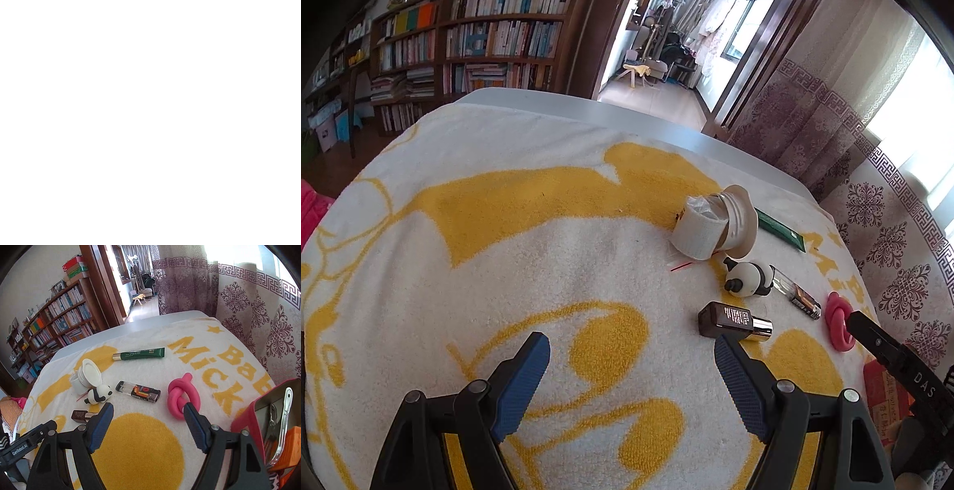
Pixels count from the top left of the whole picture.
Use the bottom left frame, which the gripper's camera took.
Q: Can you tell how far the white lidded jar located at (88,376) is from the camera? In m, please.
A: 0.202
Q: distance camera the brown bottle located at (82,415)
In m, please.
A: 0.167
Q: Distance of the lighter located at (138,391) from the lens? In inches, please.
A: 7.5
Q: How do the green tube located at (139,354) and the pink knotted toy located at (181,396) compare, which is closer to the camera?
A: pink knotted toy
